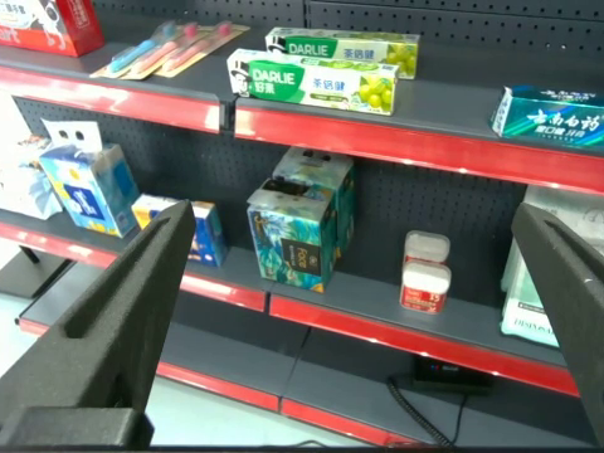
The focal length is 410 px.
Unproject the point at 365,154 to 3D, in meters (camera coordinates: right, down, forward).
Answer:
(0.079, -0.088, 0.500)

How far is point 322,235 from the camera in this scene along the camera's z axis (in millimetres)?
694

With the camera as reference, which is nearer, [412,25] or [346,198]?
[412,25]

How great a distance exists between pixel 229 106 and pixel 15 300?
115.2 cm

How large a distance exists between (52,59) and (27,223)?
44.5cm

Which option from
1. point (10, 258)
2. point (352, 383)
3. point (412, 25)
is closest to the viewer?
point (412, 25)

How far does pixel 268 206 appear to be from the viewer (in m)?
0.684

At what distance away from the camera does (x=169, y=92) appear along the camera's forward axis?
0.562 meters

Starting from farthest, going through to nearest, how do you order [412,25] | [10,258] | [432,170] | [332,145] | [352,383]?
[10,258], [352,383], [432,170], [412,25], [332,145]

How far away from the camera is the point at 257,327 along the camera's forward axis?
1.109m

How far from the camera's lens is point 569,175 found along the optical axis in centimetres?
43.4

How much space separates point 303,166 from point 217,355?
0.562 metres

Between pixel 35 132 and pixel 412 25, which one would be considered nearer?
pixel 412 25

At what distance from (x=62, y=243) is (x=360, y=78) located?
2.436ft

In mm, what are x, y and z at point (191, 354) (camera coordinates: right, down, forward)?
(-277, 325, 1040)

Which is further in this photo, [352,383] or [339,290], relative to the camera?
[352,383]

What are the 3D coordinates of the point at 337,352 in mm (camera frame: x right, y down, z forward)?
(95, 331, 1053)

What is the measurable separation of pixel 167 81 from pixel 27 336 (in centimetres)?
100.6

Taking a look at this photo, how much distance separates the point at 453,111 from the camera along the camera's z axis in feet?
1.625

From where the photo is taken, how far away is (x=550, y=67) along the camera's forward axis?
58.1cm

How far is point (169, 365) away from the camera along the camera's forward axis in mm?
1014

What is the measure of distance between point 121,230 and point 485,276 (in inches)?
29.63

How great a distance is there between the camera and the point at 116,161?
83.9 centimetres
